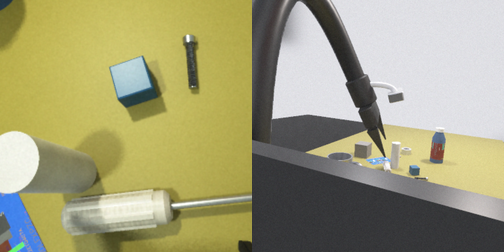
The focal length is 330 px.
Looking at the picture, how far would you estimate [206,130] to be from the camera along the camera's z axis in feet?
0.740

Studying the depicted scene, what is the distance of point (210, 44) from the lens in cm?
23.6

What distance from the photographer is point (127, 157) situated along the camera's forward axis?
0.235 metres

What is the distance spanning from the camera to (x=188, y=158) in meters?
0.225

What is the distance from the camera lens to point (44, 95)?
26.0cm

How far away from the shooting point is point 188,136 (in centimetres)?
22.8
